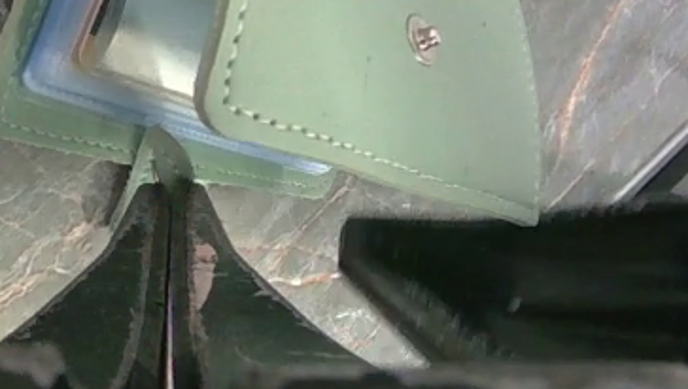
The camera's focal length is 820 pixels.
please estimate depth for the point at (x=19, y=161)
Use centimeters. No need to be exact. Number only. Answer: 14
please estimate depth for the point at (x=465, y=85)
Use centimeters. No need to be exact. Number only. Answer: 16
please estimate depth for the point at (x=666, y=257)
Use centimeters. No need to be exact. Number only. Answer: 18
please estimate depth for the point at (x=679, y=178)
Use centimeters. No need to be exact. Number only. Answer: 43
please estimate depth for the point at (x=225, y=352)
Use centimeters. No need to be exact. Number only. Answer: 8
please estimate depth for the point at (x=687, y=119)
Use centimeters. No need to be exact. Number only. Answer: 43
